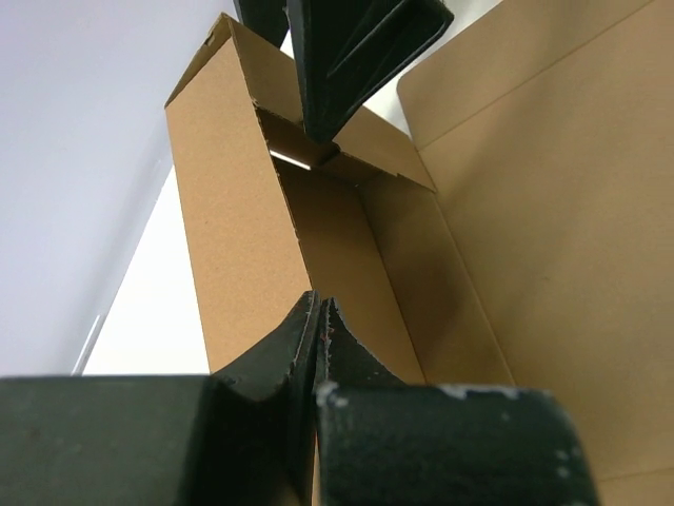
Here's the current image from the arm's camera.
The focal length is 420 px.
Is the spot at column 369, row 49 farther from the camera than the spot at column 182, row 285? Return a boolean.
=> False
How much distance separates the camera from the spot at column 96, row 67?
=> 45.7 cm.
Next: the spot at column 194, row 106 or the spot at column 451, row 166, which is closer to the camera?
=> The spot at column 194, row 106.
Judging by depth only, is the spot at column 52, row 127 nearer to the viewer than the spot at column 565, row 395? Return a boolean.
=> False
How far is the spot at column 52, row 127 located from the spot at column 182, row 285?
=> 22.6 cm.
